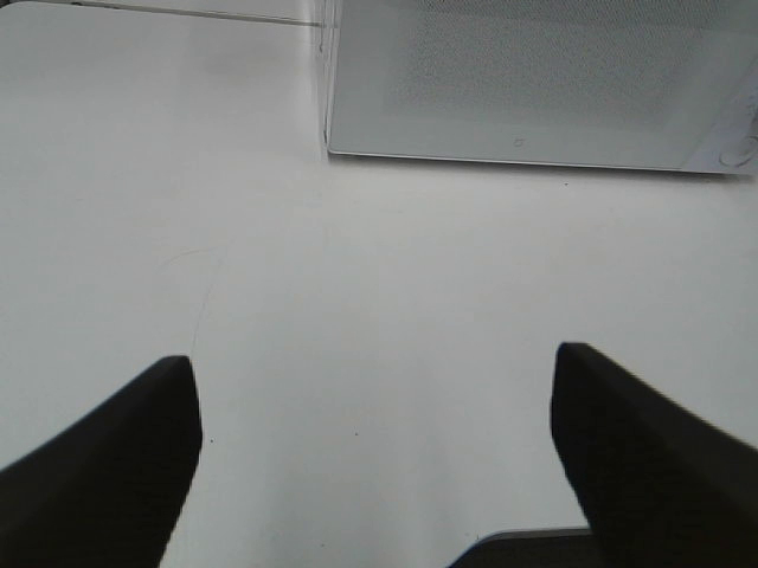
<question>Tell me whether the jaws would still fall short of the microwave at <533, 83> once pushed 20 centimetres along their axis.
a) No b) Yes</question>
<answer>b</answer>
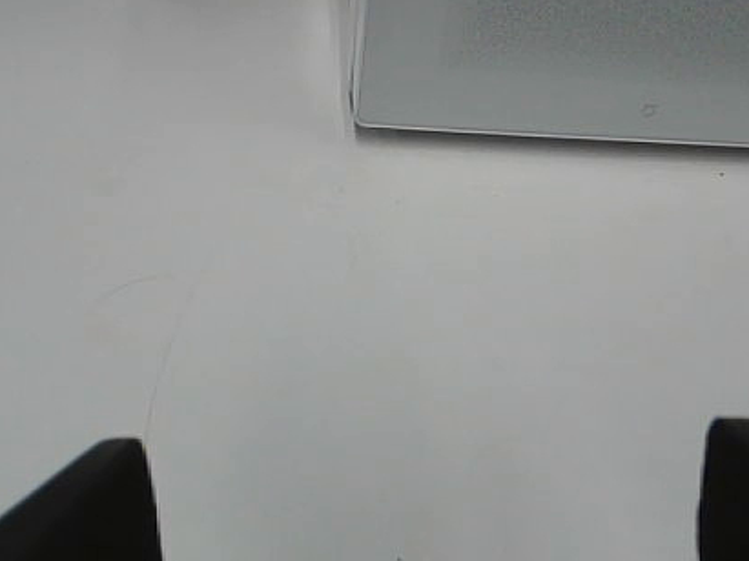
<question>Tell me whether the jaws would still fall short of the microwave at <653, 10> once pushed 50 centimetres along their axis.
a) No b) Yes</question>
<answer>a</answer>
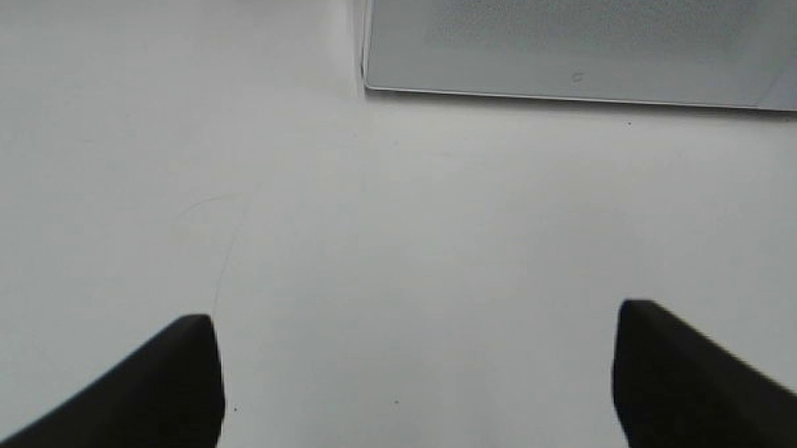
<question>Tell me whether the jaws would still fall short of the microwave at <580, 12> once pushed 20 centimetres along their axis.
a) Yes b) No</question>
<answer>a</answer>
